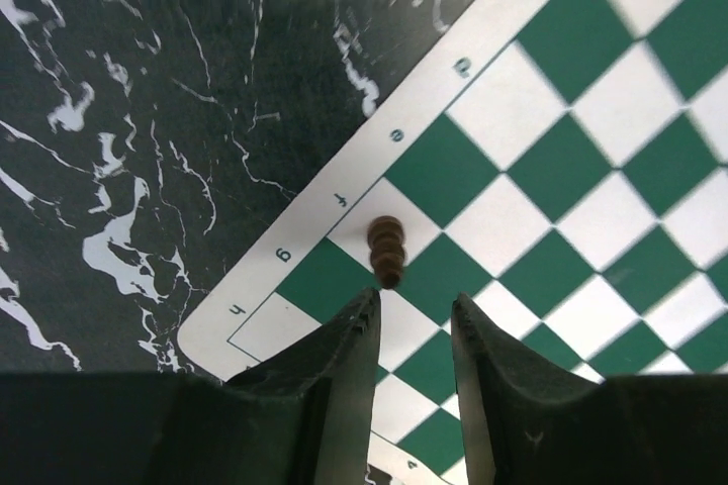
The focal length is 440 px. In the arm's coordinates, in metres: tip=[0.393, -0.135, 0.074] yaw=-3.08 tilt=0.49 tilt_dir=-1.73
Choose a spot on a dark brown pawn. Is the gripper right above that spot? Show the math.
Dark brown pawn: at (385, 236)
Where the gripper would land: (403, 246)
Offset right in the image ≈ -0.008 m
Offset up in the image ≈ 0.007 m
Image right, in the arm's axes = (cos(yaw), sin(yaw)) = (cos(-3.08), sin(-3.08)) = (-0.998, -0.062)
Image up, in the arm's axes = (-sin(yaw), cos(yaw)) = (0.062, -0.998)
Move = offset right × image right + offset up × image up = -0.008 × (-0.998, -0.062) + 0.007 × (0.062, -0.998) = (0.008, -0.006) m
Goal = tip + move = (0.393, -0.135) + (0.008, -0.006) = (0.401, -0.141) m
Distance to move = √(0.008² + (-0.006)²) = 0.010 m
Lined up (within 0.02 m)? 0.010 < 0.02, so yes
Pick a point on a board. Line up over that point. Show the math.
Board: at (606, 159)
Where the gripper would land: (403, 246)
Offset right in the image ≈ 0.089 m
Offset up in the image ≈ 0.036 m
Image right, in the arm's axes = (cos(yaw), sin(yaw)) = (cos(-3.08), sin(-3.08)) = (-0.998, -0.062)
Image up, in the arm's axes = (-sin(yaw), cos(yaw)) = (0.062, -0.998)
Move = offset right × image right + offset up × image up = 0.089 × (-0.998, -0.062) + 0.036 × (0.062, -0.998) = (-0.087, -0.041) m
Goal = tip + move = (0.393, -0.135) + (-0.087, -0.041) = (0.306, -0.176) m
Distance to move = √((-0.087)² + (-0.041)²) = 0.096 m
Lined up already (within 0.02 m)? 0.096 ≥ 0.02, so no
